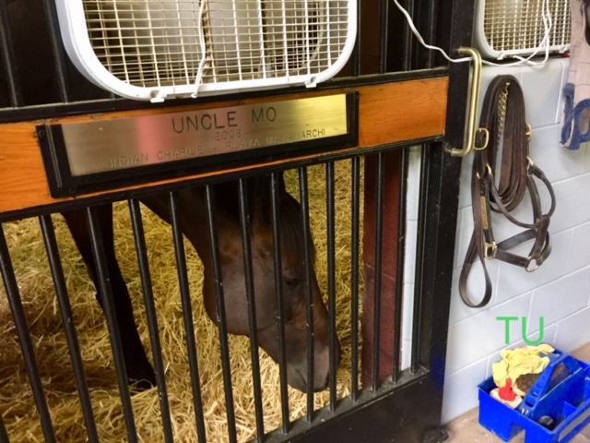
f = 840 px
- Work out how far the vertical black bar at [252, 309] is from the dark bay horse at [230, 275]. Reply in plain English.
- The distance separating the vertical black bar at [252, 309] and the dark bay horse at [230, 275] is roughly 0.27 m.
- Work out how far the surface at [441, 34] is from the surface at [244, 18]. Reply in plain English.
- The distance separating the surface at [441, 34] and the surface at [244, 18] is roughly 0.57 m.
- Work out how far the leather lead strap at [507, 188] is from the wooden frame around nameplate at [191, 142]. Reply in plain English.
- The distance separating the leather lead strap at [507, 188] and the wooden frame around nameplate at [191, 142] is roughly 0.91 m.
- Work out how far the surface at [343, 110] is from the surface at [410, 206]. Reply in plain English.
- The distance separating the surface at [343, 110] and the surface at [410, 206] is roughly 0.43 m.
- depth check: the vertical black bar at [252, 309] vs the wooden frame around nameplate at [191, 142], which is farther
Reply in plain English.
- Between the vertical black bar at [252, 309] and the wooden frame around nameplate at [191, 142], the more distant from the lens is the vertical black bar.
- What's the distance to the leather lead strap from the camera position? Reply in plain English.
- The leather lead strap is at a depth of 2.16 m.
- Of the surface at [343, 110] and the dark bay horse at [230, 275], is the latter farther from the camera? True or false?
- true
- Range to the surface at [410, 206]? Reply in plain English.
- The surface at [410, 206] sits 2.14 m from the camera.
